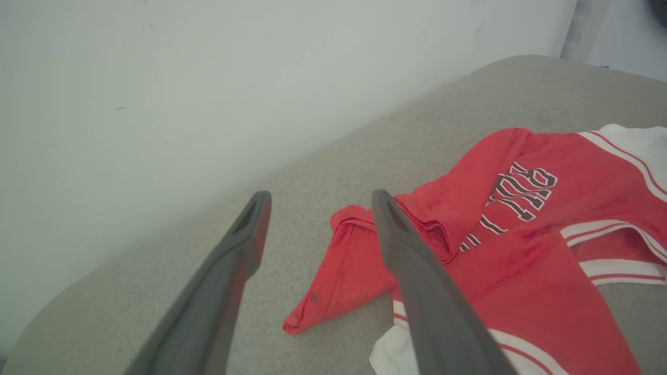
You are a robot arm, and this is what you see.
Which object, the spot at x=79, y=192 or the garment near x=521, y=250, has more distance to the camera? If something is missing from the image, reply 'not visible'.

the spot at x=79, y=192

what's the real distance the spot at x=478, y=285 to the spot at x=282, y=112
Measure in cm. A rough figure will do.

48 centimetres

